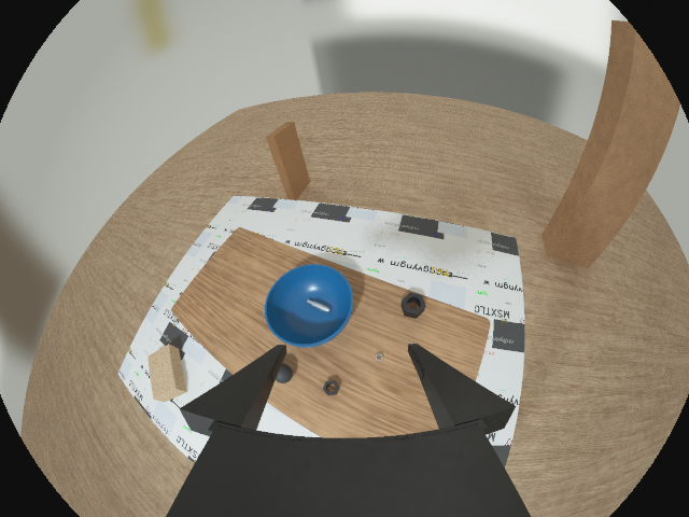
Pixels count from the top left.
Input: Order point (x=380, y=196) and the nut near (x=326, y=386) by distance to the camera: which is closest?
Output: nut near (x=326, y=386)
Input: Looking at this photo, would you say point (x=539, y=184) is nearer to the camera than the ball near (x=284, y=374)?
Output: No.
Input: Looking at this photo, what's the depth of the box near (x=166, y=374) in cm? Just the number.
Output: 27
Input: the depth at point (x=216, y=211) in cm? Just the number.
Output: 171
Input: what depth is the bowl near (x=300, y=313) at
[cm] Just the number.
Output: 35
Input: Guess how far point (x=519, y=362) is from the lens. [cm] Just the number.
Output: 25
